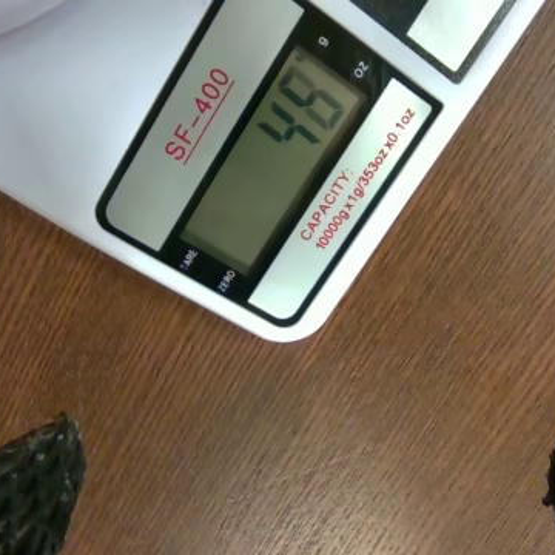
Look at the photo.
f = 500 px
Prompt: How far should the jaws open to grab the display at pixel x=299, y=122 (centimeters)? Digits only.
Response: 2

Prompt: Length of the display at pixel x=299, y=122 (centimeters)? Digits only.
Response: 5

Prompt: Report the point-to-point distance between the scale at pixel x=218, y=131 and the display at pixel x=299, y=122. Give it in centimeters. Digits only.
Response: 2

